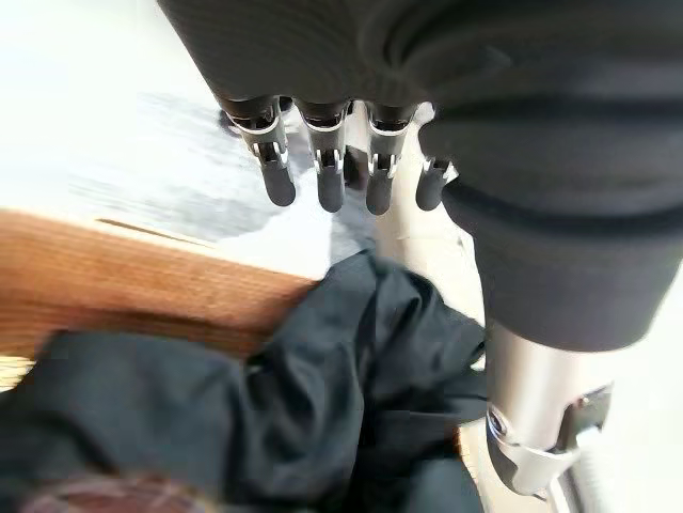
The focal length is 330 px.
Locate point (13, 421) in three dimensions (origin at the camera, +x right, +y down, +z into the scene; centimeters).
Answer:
(-20.9, 8.9, 20.1)

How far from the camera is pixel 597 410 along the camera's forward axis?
2.63 inches

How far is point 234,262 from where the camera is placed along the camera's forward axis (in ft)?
0.863

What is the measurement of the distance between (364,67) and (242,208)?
2.127ft

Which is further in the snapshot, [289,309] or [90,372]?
[289,309]

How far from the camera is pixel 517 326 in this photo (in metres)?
0.064

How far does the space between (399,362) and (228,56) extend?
221 mm

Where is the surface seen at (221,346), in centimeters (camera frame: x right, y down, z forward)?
(-12.6, 6.8, 32.1)

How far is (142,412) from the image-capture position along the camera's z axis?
0.717 feet

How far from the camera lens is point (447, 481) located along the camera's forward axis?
211 millimetres

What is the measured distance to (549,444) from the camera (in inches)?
2.93

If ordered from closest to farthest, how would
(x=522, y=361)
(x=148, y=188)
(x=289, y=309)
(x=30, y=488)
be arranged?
1. (x=522, y=361)
2. (x=30, y=488)
3. (x=289, y=309)
4. (x=148, y=188)

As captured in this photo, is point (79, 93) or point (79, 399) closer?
point (79, 399)

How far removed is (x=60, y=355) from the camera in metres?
0.235

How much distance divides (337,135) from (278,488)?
0.210 m

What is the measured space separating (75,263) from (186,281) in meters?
0.075

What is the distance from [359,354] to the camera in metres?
0.255

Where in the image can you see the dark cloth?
(320, 405)
